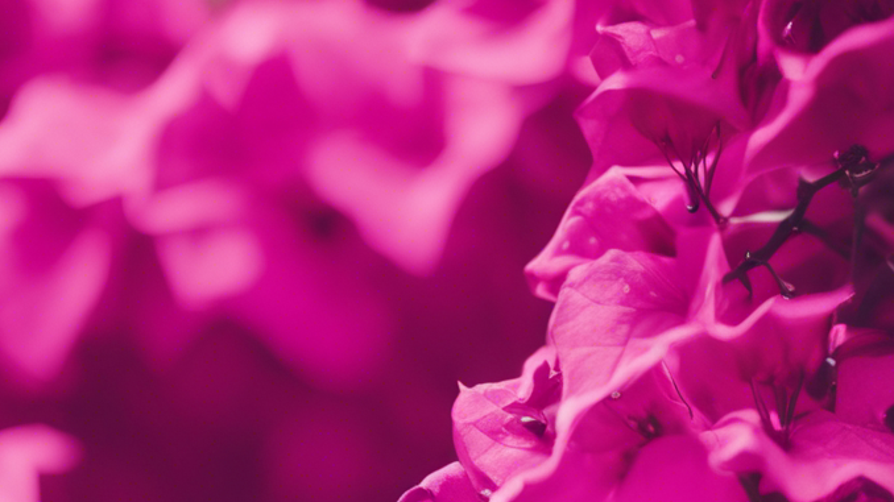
Question: What's the camera's distance to the twig at (x=785, y=228) (metres)? Tell me briefly.
Answer: The twig at (x=785, y=228) appears at a camera distance of 0.295 meters.

